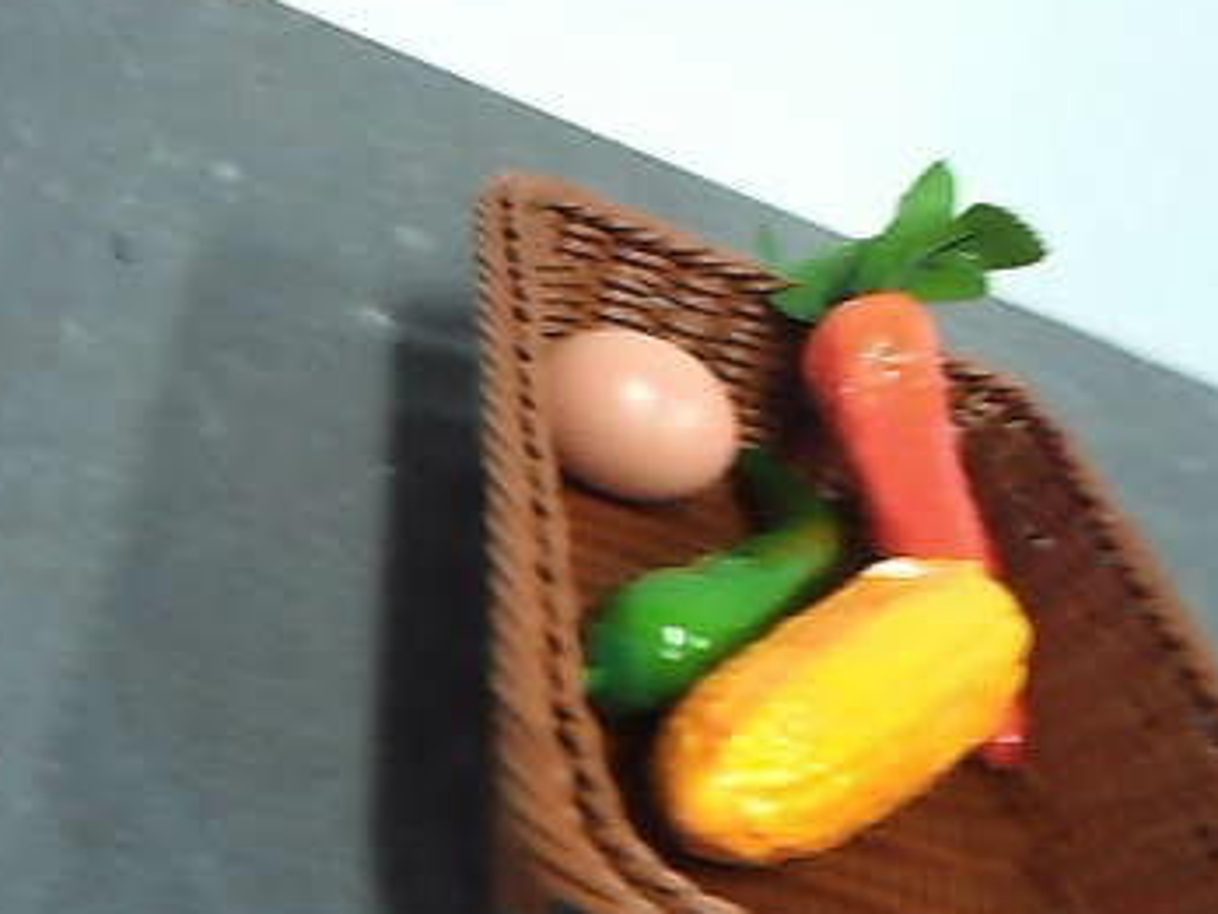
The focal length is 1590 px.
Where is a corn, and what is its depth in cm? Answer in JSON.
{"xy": [862, 698], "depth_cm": 32.3}
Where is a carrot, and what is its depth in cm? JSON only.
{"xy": [876, 383], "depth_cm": 45.1}
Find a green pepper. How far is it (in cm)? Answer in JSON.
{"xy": [673, 621], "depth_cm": 34.2}
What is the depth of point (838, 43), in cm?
73.1
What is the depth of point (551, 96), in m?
0.731
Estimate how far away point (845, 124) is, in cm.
75.4
